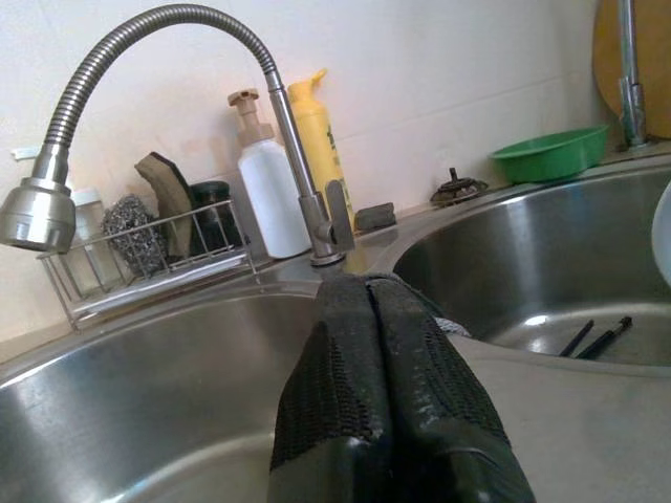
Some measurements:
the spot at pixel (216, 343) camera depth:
0.430 meters.
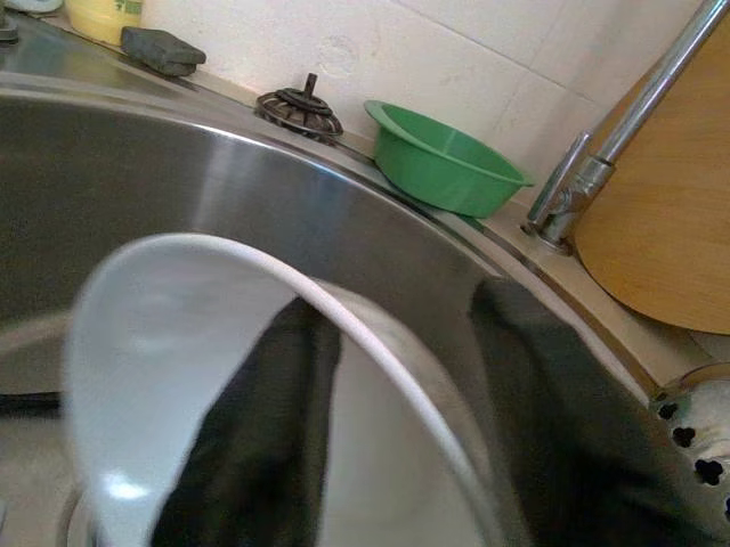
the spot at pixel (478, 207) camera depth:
0.366 meters.
